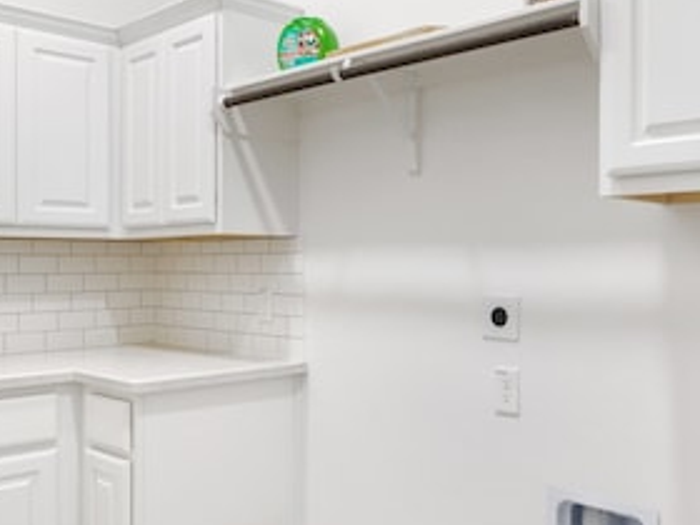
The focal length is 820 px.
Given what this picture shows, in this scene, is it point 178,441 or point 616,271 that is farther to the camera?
point 178,441

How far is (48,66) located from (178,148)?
604 millimetres

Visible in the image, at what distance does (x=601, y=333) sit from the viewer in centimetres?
203

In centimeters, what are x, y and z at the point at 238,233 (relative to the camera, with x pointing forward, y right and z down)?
(284, -37, -10)

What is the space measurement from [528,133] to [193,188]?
3.98 feet

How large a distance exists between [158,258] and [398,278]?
1.52 m

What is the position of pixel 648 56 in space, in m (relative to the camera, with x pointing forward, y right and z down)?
(1.57, 0.59, -0.40)

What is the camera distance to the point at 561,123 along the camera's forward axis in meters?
2.12

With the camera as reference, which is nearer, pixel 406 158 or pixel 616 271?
pixel 616 271

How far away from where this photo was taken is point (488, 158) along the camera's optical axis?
2301 mm

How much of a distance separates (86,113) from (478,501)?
6.62ft

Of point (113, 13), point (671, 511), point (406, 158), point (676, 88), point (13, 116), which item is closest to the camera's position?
point (676, 88)

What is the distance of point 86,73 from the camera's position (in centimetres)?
318

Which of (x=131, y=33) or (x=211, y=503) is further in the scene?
(x=131, y=33)

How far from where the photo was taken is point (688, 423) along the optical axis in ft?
6.08

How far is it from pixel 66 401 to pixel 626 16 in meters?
2.12

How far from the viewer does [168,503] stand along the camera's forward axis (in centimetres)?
256

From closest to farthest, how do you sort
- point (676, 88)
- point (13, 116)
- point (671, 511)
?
point (676, 88) < point (671, 511) < point (13, 116)

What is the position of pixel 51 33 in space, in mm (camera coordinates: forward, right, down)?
(3102, -1068, -826)

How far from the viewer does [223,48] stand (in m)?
2.77

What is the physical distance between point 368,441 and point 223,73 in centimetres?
129

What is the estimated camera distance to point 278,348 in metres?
3.00

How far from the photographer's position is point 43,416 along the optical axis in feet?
9.04
